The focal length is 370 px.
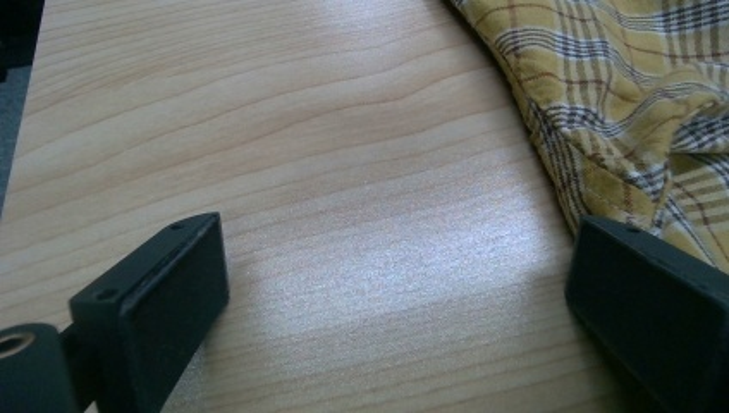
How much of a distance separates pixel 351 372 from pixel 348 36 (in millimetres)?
119

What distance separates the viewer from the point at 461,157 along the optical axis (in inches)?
4.64

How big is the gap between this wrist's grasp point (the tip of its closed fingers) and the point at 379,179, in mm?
16

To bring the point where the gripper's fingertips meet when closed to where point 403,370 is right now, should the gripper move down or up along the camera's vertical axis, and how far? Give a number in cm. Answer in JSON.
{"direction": "down", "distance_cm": 3.2}

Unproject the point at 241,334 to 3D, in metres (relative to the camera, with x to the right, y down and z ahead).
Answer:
(-0.031, 0.032, 0.093)

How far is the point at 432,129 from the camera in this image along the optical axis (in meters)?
0.123

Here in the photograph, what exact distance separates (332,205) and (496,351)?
58mm

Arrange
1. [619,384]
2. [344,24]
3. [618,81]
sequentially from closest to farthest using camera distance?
[619,384]
[618,81]
[344,24]

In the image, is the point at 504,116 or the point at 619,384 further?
the point at 504,116

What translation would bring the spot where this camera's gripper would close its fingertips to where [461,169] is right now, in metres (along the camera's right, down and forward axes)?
(0.021, -0.019, 0.002)

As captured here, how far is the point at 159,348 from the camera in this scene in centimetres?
6.3

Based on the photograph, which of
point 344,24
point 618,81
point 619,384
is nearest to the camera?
point 619,384

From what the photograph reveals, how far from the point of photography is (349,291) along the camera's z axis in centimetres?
9.8

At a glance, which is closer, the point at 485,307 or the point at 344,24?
the point at 485,307

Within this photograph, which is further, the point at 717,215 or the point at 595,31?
the point at 595,31

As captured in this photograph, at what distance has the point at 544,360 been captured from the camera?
9.1 cm

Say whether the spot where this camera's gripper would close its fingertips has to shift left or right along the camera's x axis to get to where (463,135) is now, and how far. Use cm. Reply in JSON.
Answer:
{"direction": "right", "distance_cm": 2.3}

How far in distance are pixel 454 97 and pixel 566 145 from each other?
0.133 ft

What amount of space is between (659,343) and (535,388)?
0.032 m

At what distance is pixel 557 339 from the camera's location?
93 millimetres

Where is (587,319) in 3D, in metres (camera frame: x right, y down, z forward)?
(0.051, 0.026, 0.084)

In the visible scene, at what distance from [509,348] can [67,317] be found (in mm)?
112

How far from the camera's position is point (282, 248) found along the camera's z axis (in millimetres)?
104

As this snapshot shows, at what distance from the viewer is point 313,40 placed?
144 millimetres

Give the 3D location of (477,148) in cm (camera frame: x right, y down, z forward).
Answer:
(3.6, -1.9, 12.0)

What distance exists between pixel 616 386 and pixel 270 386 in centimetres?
8.2

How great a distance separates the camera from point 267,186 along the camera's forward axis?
11.3cm
